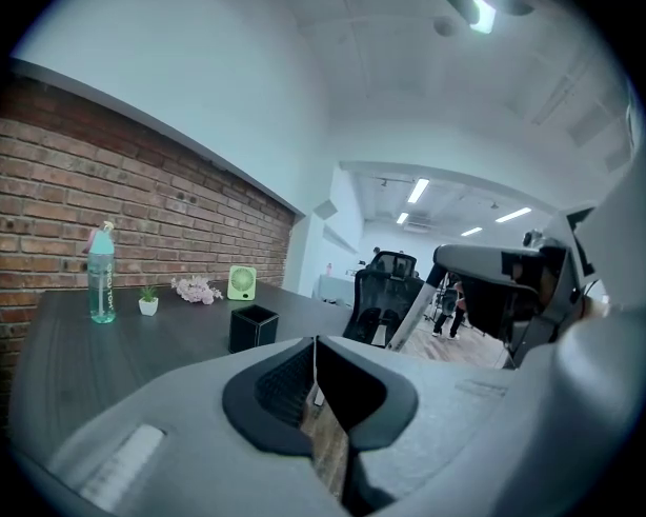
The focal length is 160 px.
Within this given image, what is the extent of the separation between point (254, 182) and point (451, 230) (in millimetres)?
5877

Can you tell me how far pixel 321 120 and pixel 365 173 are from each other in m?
2.06

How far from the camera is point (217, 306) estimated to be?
1.856 ft

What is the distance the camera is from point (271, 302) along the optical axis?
781 millimetres

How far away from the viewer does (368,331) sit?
1110mm

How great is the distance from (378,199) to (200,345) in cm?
503.3

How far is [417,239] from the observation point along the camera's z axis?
4.76 m

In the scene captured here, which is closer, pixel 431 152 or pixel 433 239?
pixel 431 152

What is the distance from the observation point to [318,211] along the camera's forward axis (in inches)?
66.24

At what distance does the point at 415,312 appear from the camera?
6.23 inches

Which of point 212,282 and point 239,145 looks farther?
point 212,282

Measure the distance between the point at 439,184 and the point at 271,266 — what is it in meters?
4.03

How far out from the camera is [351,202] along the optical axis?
363.0 centimetres

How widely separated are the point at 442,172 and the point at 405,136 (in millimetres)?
569

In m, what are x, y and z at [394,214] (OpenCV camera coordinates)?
(2.352, -1.462, 4.915)

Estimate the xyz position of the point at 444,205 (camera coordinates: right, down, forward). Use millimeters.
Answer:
(3502, -1509, 3829)

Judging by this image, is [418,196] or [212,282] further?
[418,196]

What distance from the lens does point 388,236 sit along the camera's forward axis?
16.572 feet

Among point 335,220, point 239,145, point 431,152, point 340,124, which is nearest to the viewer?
point 239,145

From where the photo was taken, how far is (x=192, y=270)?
71.3 cm

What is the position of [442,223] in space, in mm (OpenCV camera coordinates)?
(3934, -1140, 4487)

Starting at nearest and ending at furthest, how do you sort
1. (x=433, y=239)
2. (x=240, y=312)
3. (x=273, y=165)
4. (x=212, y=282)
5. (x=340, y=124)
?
(x=240, y=312) → (x=212, y=282) → (x=273, y=165) → (x=340, y=124) → (x=433, y=239)

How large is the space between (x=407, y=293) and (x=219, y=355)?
1.13 m
